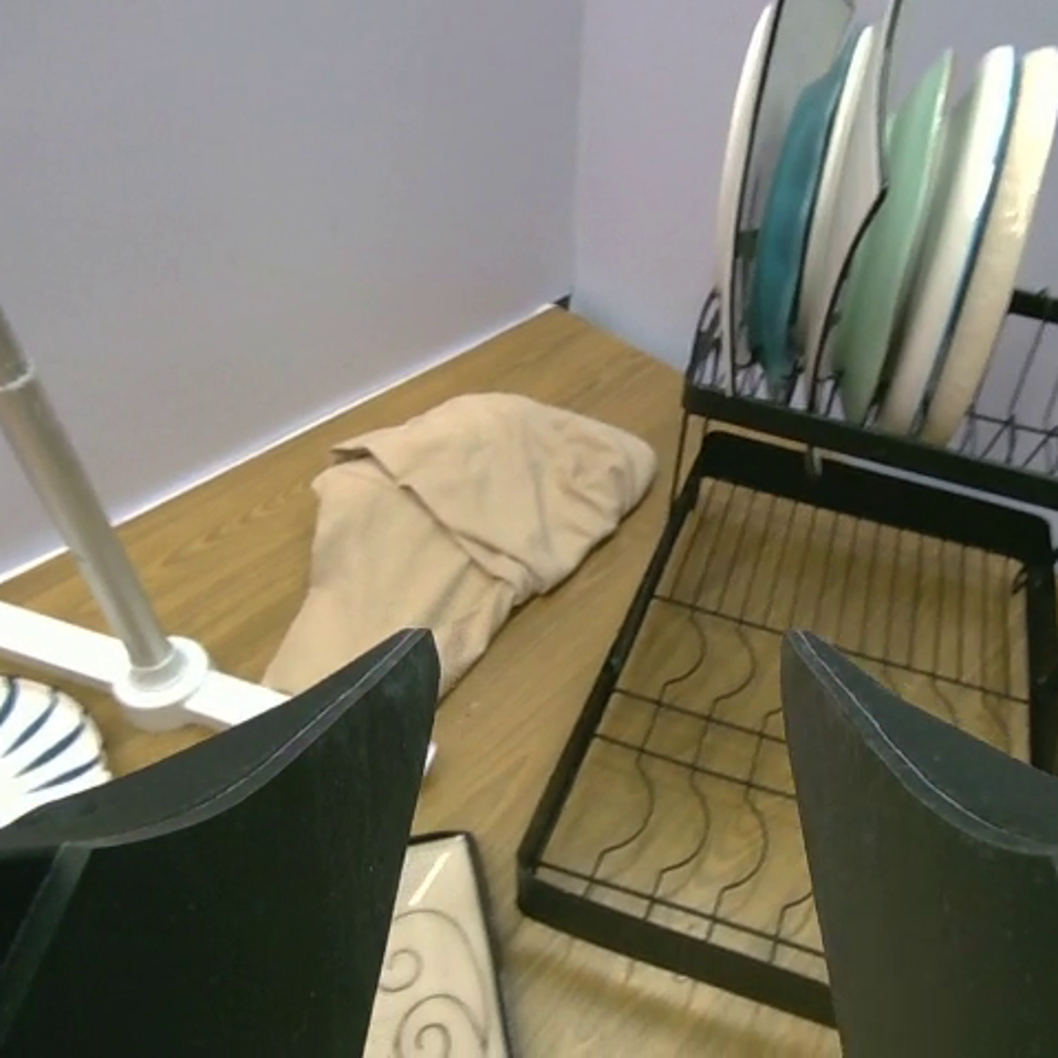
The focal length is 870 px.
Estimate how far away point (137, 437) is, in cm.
66.0
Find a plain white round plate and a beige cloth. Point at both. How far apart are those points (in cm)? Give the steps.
Plain white round plate: at (977, 126), depth ≈ 37.0 cm
Beige cloth: at (457, 512), depth ≈ 66.1 cm
Difference across the image ≈ 32.7 cm
Depth difference = 66.1 - 37.0 = 29.1 cm
Distance = √(difference across the image² + depth difference²) = √(32.7² + 29.1²) = 43.8 cm
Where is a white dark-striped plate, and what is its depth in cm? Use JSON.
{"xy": [16, 748], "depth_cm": 51.8}
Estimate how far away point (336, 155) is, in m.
0.675
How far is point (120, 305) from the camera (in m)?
0.601
